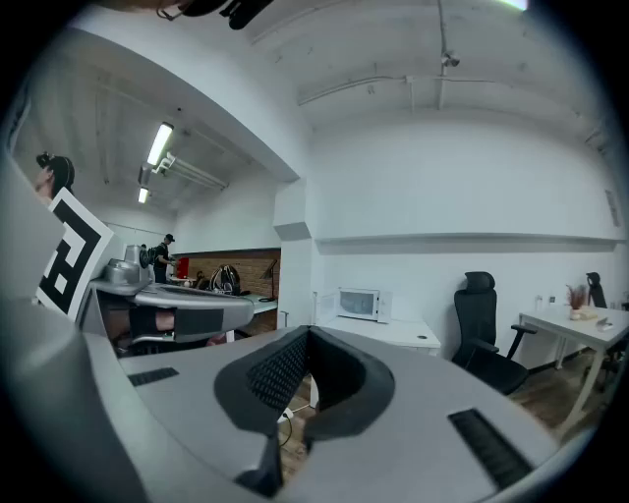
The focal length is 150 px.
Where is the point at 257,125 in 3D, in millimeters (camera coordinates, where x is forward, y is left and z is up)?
(952, 466, 1038)

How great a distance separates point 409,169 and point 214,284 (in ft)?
8.434

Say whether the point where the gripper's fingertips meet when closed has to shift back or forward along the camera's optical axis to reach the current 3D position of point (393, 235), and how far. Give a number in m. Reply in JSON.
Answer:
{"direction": "forward", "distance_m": 1.088}

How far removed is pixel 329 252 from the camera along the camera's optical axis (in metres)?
1.591

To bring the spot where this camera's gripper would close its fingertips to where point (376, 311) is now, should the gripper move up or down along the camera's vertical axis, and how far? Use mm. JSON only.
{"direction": "down", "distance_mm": 407}

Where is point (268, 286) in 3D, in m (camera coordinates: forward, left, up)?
(1.936, 0.613, -0.466)

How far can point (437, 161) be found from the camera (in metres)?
1.037

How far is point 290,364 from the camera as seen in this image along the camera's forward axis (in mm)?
82

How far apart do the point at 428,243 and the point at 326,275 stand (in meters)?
1.052

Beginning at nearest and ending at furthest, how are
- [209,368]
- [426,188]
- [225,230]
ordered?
[209,368] < [426,188] < [225,230]

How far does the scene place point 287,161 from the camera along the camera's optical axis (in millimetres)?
1301

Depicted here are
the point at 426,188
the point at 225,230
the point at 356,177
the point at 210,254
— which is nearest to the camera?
the point at 426,188

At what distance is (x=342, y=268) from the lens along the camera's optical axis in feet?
4.926

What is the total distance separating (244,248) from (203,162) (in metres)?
2.163

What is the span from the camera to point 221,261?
8.303 ft

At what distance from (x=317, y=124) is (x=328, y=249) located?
1.757 m

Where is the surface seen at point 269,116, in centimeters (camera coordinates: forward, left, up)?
(106.5, 41.2, 126.2)

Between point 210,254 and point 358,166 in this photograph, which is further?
point 210,254

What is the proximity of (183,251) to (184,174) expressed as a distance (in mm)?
2120

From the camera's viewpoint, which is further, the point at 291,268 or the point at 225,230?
the point at 225,230

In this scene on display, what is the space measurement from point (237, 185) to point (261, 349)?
10.072 feet

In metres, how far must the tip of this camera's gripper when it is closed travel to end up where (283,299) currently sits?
1.563

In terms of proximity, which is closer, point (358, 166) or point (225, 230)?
point (358, 166)

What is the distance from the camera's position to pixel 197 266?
297.3 centimetres

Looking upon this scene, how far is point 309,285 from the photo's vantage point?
1.444m

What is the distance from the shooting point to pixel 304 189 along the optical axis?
1.450 metres

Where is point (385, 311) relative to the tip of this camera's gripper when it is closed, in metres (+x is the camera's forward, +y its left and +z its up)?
(0.883, -0.535, -0.389)
